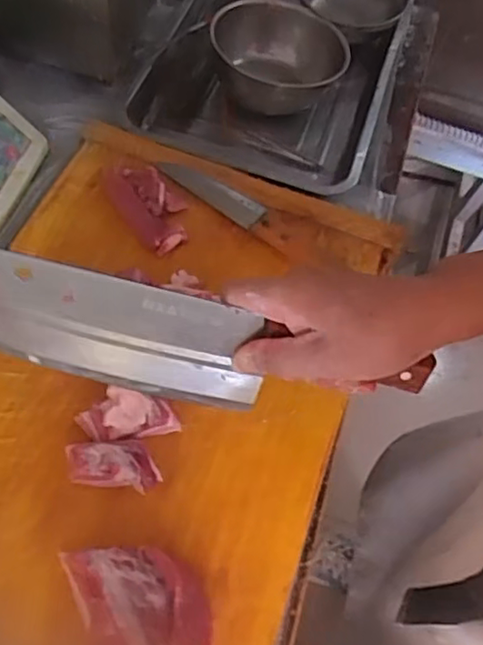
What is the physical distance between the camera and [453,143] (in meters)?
1.244

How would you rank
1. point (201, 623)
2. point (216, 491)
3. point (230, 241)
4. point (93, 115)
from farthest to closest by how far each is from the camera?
point (93, 115), point (230, 241), point (216, 491), point (201, 623)

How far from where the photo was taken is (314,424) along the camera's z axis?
55.0 centimetres

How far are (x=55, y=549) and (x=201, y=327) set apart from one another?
0.217 metres

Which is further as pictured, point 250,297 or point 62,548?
point 62,548

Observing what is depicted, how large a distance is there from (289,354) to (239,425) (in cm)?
15.8

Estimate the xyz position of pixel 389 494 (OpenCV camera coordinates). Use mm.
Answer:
(181, 211, 809)

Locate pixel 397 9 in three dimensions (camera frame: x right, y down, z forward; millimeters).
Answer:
(220, -443, 861)

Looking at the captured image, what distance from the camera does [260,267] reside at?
0.619 metres

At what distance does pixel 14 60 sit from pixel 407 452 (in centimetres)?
71.0

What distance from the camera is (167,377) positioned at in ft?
1.489

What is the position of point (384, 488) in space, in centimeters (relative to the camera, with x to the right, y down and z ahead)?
(18.1, 21.1, 84.1)

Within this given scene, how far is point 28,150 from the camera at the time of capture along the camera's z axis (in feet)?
2.152

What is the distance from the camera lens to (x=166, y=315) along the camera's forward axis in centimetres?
42.3

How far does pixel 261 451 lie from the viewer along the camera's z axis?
0.542 m

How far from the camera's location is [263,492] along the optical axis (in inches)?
21.02

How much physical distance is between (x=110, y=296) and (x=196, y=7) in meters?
0.639

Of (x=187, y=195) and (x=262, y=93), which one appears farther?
(x=262, y=93)

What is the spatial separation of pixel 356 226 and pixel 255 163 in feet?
0.495

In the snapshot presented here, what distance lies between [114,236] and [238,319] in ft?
0.801

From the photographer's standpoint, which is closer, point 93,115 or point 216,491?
point 216,491

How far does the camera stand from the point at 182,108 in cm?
74.5

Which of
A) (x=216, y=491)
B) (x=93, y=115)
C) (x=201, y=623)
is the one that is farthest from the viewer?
(x=93, y=115)
